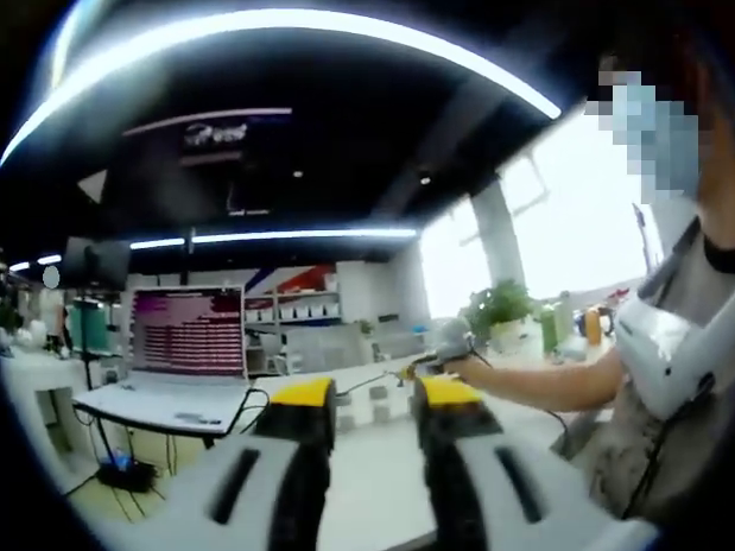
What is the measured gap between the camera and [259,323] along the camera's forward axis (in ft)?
16.268

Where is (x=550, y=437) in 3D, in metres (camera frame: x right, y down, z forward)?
(0.285, 0.260, 0.245)

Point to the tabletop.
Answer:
(371, 488)

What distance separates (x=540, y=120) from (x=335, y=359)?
10.688 ft

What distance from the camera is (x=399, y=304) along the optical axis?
5767 mm

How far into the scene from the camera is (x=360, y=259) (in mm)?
6039

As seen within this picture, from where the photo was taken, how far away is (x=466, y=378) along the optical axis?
0.421 metres

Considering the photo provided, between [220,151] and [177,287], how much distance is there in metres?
0.366

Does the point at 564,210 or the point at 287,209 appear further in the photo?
the point at 287,209

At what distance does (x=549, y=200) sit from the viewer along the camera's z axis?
6.947ft

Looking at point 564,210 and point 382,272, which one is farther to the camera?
point 382,272

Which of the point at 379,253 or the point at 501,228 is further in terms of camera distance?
the point at 379,253

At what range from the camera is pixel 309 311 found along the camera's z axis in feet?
17.436

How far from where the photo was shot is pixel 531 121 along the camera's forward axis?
1948mm

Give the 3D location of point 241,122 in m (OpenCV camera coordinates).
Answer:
(-0.349, -0.413, 0.517)

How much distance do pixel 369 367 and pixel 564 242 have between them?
2.345 metres

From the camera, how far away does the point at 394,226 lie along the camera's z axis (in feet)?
15.013

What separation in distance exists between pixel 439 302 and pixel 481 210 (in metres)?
1.904
